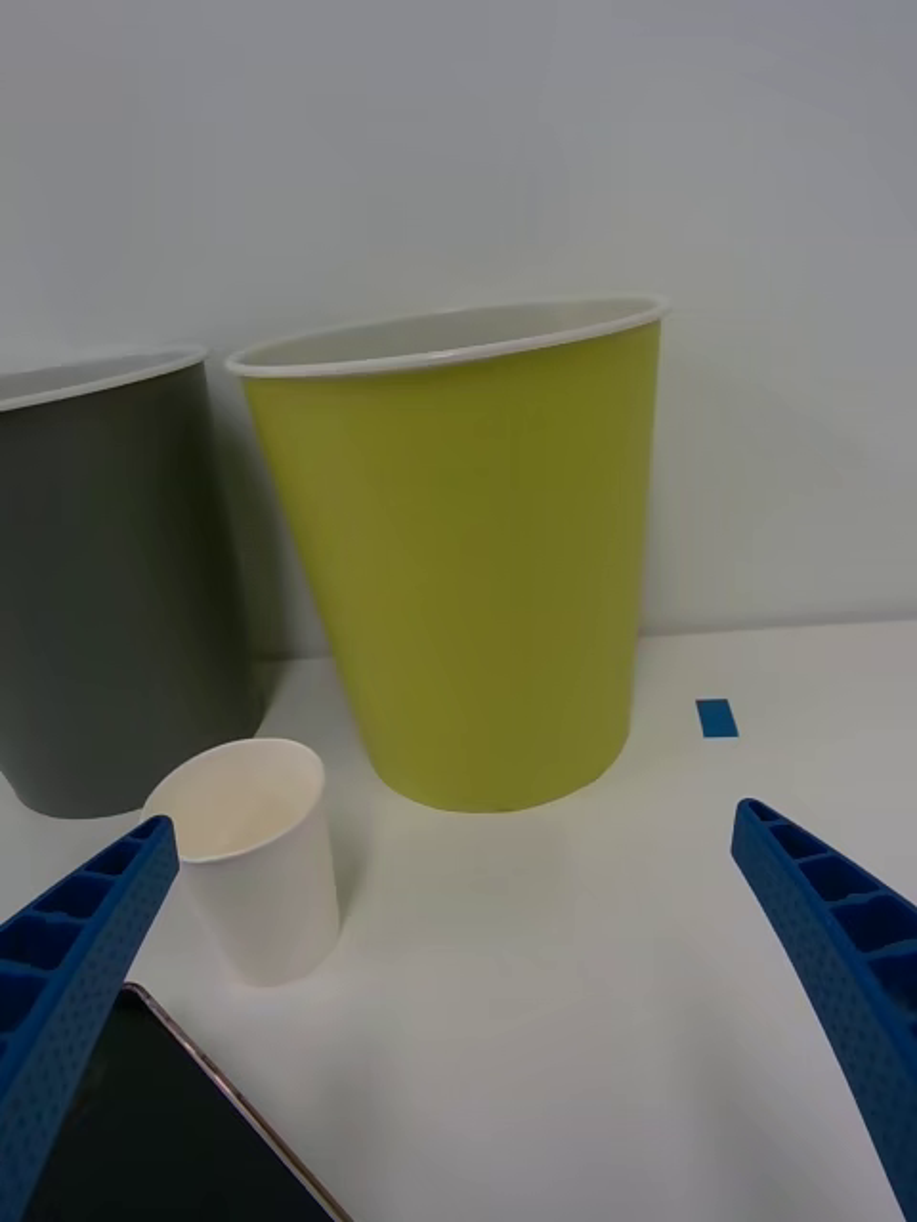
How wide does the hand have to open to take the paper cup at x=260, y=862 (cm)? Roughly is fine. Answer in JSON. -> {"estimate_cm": 6}
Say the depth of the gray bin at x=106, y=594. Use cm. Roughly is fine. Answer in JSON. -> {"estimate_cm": 37}
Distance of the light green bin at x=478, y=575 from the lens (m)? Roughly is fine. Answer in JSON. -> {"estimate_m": 0.32}
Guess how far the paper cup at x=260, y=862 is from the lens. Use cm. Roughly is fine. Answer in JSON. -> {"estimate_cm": 27}
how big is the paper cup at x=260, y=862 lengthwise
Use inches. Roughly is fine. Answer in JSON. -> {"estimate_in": 4}
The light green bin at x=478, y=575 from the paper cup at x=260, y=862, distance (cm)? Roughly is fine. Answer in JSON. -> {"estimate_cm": 14}
